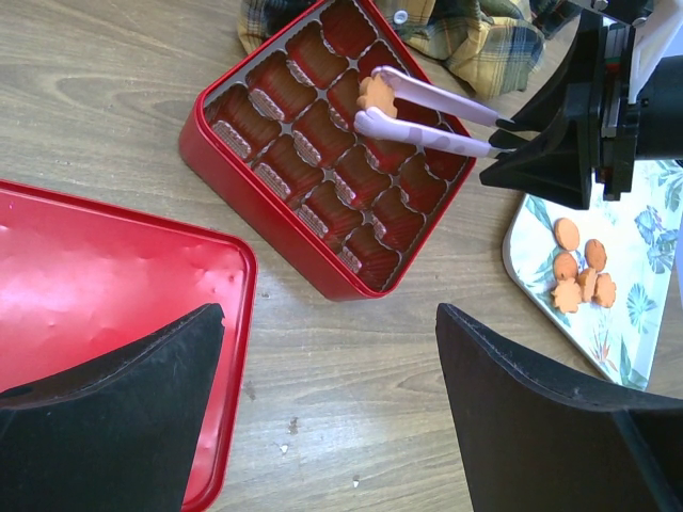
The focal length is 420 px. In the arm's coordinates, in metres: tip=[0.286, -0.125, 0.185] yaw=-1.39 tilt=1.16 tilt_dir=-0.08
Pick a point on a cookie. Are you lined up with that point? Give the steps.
Cookie: at (566, 267)
Where the gripper would land, going straight down: (212, 331)
Gap right in the picture: about 0.403 m
Gap up in the picture: about 0.083 m
Picture right, in the arm's axes = (cos(yaw), sin(yaw)) = (cos(-1.39), sin(-1.39)) = (0.180, -0.984)
Picture up, in the arm's axes = (-sin(yaw), cos(yaw)) = (0.984, 0.180)
Move = gap right * picture right + gap up * picture up = 0.403 * (0.180, -0.984) + 0.083 * (0.984, 0.180) = (0.154, -0.382) m
Target = tip + move = (0.286, -0.125) + (0.154, -0.382) = (0.440, -0.507) m
Length of the move = sqrt(0.154^2 + (-0.382)^2) = 0.412 m
Lined up (within 0.02 m)? 0.412 >= 0.02, so no
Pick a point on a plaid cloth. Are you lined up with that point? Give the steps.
Plaid cloth: at (487, 42)
Where the gripper would land, going straight down: (212, 331)
Gap right in the picture: about 0.239 m
Gap up in the picture: about 0.292 m
Picture right, in the arm's axes = (cos(yaw), sin(yaw)) = (cos(-1.39), sin(-1.39)) = (0.180, -0.984)
Picture up, in the arm's axes = (-sin(yaw), cos(yaw)) = (0.984, 0.180)
Move = gap right * picture right + gap up * picture up = 0.239 * (0.180, -0.984) + 0.292 * (0.984, 0.180) = (0.330, -0.183) m
Target = tip + move = (0.286, -0.125) + (0.330, -0.183) = (0.616, -0.308) m
Length of the move = sqrt(0.330^2 + (-0.183)^2) = 0.377 m
Lined up (within 0.02 m)? 0.377 >= 0.02, so no
